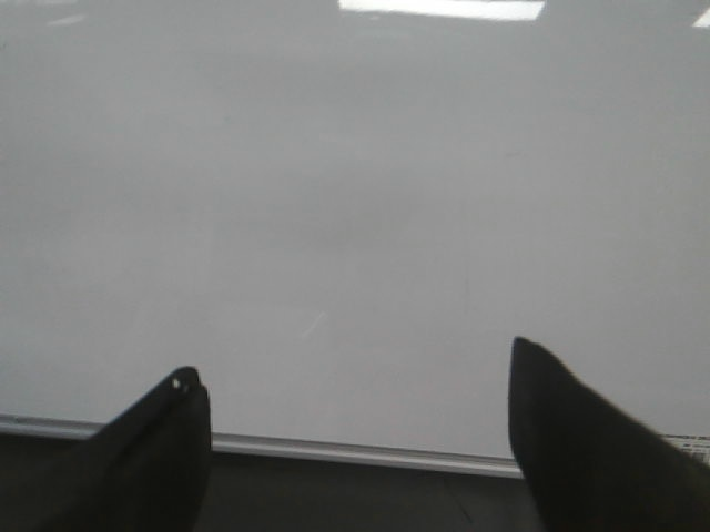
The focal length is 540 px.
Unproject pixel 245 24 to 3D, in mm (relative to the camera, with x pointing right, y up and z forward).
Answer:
(-64, 138, 333)

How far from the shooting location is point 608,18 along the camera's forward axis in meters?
0.315

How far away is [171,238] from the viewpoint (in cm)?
38.6

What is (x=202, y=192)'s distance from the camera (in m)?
0.373

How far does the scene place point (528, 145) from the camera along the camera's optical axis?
0.345 m

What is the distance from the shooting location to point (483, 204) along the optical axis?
0.361 m

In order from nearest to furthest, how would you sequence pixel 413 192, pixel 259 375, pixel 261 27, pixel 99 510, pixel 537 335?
pixel 99 510 → pixel 261 27 → pixel 413 192 → pixel 537 335 → pixel 259 375

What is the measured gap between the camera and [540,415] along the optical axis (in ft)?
0.325

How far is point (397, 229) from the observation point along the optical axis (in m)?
0.373

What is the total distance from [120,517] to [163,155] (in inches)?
12.65

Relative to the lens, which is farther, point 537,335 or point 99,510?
point 537,335

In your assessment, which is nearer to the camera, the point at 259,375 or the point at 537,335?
the point at 537,335

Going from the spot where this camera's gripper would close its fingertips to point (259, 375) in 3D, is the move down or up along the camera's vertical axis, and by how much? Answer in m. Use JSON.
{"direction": "down", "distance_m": 0.062}

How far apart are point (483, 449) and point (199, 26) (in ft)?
1.200

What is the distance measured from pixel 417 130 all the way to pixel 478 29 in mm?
67

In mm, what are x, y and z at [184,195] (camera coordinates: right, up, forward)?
(-114, 39, 375)

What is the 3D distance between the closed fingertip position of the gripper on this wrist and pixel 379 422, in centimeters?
32.9

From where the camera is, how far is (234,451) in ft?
1.462

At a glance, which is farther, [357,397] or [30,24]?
[357,397]

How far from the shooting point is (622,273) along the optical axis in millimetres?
371

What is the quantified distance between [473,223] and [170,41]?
224 millimetres

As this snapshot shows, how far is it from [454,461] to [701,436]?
18.7 cm

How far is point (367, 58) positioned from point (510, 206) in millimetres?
132

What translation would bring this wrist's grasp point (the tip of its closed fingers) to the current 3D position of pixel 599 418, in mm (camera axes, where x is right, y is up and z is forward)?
(36, 6, -31)

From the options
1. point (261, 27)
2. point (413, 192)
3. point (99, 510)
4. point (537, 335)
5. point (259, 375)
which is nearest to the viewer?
point (99, 510)

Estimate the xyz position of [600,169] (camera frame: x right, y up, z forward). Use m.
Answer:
(0.157, 0.053, 0.347)

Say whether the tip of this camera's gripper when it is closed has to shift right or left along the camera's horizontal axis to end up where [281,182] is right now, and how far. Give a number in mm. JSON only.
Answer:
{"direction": "left", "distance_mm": 50}
